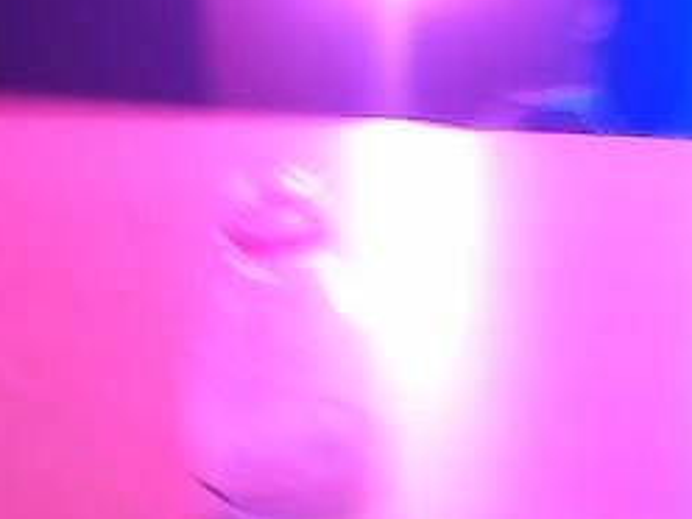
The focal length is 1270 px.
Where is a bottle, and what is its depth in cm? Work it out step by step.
Pixel: (283, 431)
Edge pixels: (199, 483), (372, 475)
Size in pixels = sqrt((372 - 199)**2 + (483 - 475)**2) = 173 px
Real size ~ 5.6 cm
Distance from the camera = focal length * real size / size in pixels = 1270 * 5.6 / 173 = 41.1 cm
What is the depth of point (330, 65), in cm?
203.8
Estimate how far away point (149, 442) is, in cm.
65.1
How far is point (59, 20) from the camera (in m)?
2.263
